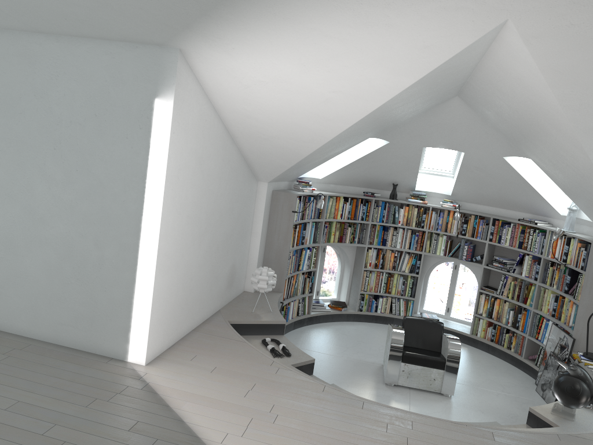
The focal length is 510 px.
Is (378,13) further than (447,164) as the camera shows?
No

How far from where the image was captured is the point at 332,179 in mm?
7992

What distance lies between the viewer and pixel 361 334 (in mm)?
7820

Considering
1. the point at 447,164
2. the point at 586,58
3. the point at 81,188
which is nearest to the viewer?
the point at 586,58

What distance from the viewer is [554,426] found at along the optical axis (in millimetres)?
4672

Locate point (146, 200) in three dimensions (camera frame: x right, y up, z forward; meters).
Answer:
(-1.22, 0.06, 4.17)

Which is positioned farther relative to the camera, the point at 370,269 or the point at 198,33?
the point at 370,269

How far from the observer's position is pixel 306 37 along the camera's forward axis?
11.6 feet

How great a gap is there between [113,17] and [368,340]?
5621mm

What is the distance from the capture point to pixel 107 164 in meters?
4.23

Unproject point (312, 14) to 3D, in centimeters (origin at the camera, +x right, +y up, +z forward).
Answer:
(10, 123, 328)

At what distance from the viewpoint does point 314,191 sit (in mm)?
7738

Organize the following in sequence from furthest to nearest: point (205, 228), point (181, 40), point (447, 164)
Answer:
point (447, 164) → point (205, 228) → point (181, 40)

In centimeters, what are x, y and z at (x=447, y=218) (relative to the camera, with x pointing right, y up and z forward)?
(240, -18, 817)

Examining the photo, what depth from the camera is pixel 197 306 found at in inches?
207

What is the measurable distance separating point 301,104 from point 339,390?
8.08 ft

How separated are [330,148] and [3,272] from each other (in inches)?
137

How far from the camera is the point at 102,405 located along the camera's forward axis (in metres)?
3.62

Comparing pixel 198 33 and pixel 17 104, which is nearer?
pixel 198 33

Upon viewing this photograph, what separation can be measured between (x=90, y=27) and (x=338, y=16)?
2028mm

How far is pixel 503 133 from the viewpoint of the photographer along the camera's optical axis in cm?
617

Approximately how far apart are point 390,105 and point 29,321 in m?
3.67

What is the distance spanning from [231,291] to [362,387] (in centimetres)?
193
